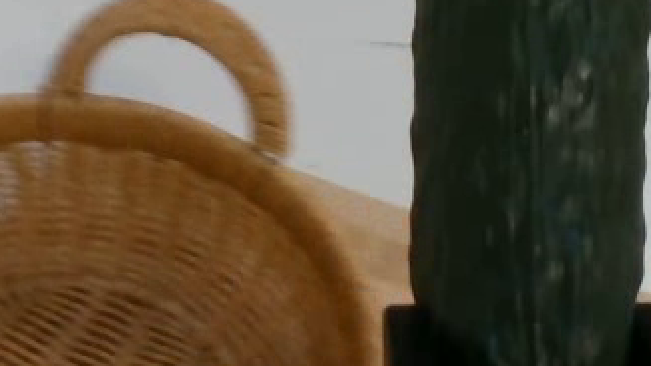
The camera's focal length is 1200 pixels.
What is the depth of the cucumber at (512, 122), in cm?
16.1
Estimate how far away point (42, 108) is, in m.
0.494
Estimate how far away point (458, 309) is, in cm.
16.0
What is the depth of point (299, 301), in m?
0.479
